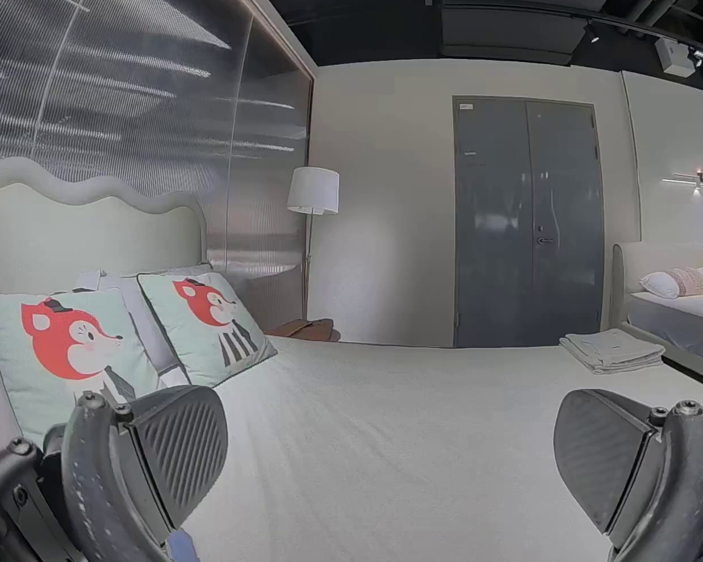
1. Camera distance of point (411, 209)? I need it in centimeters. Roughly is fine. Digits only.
276
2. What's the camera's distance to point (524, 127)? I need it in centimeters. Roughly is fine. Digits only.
242
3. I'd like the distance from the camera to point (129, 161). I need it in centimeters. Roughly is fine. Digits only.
108
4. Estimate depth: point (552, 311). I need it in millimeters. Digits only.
2545
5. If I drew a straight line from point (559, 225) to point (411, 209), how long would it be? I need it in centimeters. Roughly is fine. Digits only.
137
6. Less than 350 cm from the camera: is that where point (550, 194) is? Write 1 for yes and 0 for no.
1
